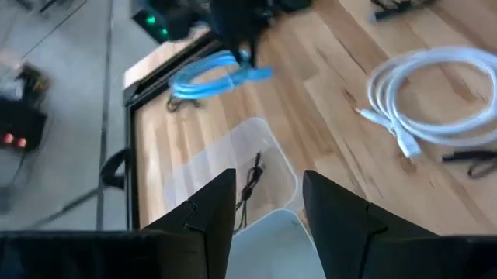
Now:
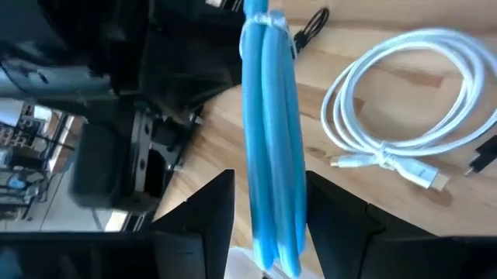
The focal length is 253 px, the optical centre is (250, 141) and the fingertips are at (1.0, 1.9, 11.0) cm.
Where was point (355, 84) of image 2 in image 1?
[413, 69]
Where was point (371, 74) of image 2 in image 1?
[432, 67]
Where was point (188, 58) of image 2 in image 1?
out of view
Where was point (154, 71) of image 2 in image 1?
out of view
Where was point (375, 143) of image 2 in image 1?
[396, 114]
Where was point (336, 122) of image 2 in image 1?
[380, 88]
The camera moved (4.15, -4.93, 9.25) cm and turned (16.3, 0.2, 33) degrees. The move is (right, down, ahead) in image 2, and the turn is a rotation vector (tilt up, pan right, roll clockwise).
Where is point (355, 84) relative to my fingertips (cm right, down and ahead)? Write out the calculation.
Same point in image 1: (413, 69)
Lens distortion: small, but there's too little parallax to triangulate reliably
Depth by eye ≈ 30.2 cm
Right of the camera = (x - centre x) × depth / focal length = (355 - 250) × 30.2 / 253 = 12.5 cm
Down from the camera = (y - centre y) × depth / focal length = (84 - 141) × 30.2 / 253 = -6.8 cm
Offset = (right, down, depth) - fingertips = (12.5, -6.8, 30.2) - (1.0, 1.9, 11.0) = (11.5, -8.7, 19.2) cm
Between the fingers? no
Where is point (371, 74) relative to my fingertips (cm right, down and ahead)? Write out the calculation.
Same point in image 1: (432, 67)
Lens distortion: small, but there's too little parallax to triangulate reliably
Depth by eye ≈ 30.2 cm
Right of the camera ≈ 14.6 cm
Down from the camera ≈ -8.2 cm
Offset = (right, down, depth) - fingertips = (14.6, -8.2, 30.2) - (1.0, 1.9, 11.0) = (13.6, -10.1, 19.2) cm
Between the fingers? no
